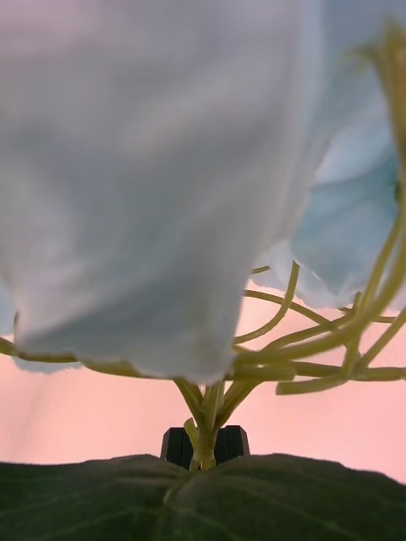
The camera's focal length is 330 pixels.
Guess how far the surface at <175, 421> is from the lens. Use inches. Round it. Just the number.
11
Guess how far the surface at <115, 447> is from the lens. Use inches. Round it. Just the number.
11
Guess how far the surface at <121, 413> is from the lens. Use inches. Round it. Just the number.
11
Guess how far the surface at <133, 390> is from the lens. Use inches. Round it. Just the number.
11
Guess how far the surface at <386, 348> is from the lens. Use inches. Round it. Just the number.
10
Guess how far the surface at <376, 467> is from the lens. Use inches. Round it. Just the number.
9
